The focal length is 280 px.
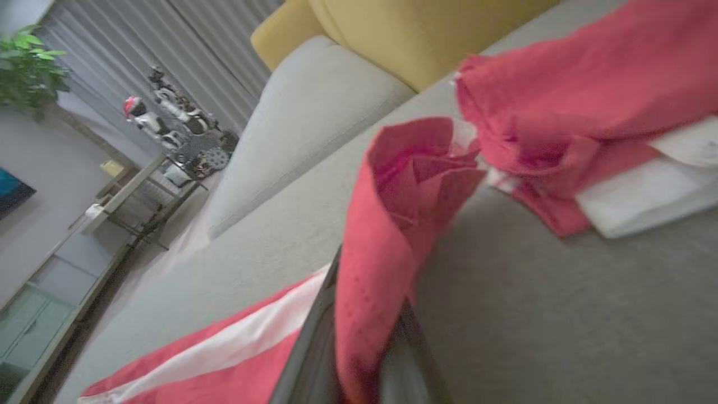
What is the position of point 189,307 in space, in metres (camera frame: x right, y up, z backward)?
(-0.186, -0.091, -0.301)

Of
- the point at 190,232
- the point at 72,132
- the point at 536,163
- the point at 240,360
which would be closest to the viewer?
the point at 536,163

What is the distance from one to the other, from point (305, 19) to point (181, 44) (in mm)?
1617

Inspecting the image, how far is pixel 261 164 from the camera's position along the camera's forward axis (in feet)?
1.971

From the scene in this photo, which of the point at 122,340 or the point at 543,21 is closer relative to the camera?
the point at 543,21

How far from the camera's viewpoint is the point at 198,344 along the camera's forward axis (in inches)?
6.73

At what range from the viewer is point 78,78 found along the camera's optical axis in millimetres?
2856

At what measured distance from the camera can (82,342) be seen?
68.17 inches

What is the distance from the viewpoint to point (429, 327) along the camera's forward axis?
14.1 centimetres

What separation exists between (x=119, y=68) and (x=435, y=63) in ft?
12.850

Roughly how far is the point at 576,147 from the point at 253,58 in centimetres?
368.9

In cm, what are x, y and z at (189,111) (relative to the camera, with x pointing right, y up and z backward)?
(-155.5, 103.1, -250.2)

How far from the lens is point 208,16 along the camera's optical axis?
9.092ft

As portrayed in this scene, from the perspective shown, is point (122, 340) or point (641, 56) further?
point (122, 340)

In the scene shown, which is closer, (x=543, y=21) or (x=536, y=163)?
(x=536, y=163)

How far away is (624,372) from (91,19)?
4.314 metres

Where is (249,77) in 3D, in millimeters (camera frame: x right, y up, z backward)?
(-1263, 1694, -3154)

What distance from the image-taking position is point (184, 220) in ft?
7.157

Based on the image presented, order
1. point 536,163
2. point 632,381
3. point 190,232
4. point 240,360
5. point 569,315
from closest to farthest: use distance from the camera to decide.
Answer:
point 632,381 < point 569,315 < point 536,163 < point 240,360 < point 190,232

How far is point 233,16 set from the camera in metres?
2.809

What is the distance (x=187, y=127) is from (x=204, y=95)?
88.5 cm

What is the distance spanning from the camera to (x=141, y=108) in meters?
2.917

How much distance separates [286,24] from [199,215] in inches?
66.60
